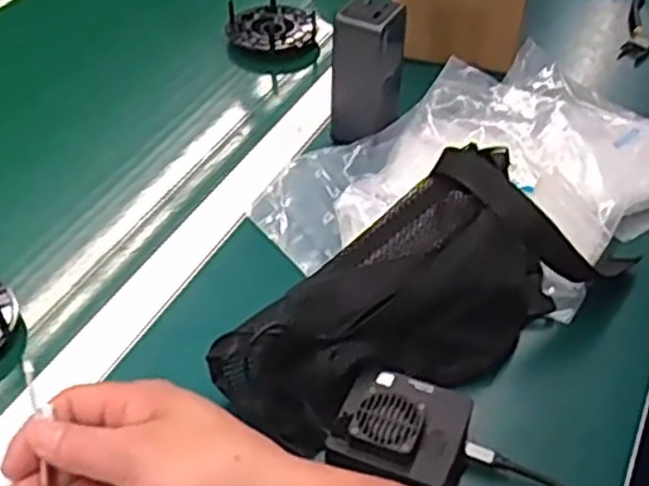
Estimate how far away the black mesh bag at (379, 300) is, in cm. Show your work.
Edge pixels: (261, 433), (536, 205)
True size ≈ 24.9 cm
Apparent size = √((536 - 261)² + (433 - 205)²) = 357 px
Focal length ≈ 810 px
Distance from the camera = focal length × true size / apparent size = 810 × 24.9 / 357 = 56.5 cm
